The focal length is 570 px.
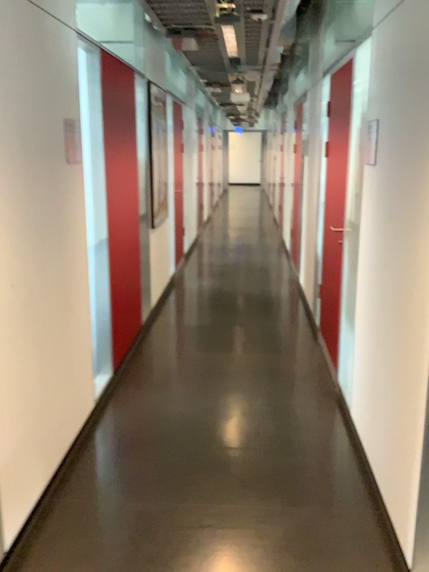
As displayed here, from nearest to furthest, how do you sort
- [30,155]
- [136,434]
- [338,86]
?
[30,155] < [136,434] < [338,86]

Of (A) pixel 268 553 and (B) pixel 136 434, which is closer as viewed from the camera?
(A) pixel 268 553

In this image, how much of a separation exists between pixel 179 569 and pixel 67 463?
935 millimetres

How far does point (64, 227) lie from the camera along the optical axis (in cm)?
278

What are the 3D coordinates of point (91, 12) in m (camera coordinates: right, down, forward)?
(-0.69, -1.52, 3.11)

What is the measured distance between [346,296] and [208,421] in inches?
47.0

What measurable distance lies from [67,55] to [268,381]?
2.41 m

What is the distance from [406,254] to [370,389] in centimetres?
80

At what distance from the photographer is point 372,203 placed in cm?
268

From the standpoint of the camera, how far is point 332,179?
12.0 ft

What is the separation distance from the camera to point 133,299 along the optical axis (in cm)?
443

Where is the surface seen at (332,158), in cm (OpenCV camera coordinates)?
(76, -82, 361)

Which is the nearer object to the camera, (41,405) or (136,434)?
(41,405)

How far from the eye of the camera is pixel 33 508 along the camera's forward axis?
2467 millimetres

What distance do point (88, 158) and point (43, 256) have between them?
1.06 m

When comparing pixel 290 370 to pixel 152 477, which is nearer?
pixel 152 477

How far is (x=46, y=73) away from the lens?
2.46 meters

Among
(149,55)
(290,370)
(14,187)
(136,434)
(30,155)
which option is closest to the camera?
(14,187)

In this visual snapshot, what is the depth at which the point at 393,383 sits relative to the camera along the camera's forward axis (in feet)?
7.60

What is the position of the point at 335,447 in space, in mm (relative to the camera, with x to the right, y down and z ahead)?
(646, 863, 3063)

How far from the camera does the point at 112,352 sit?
391 cm

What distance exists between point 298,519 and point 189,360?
75.9 inches

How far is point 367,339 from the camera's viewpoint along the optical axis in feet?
9.02
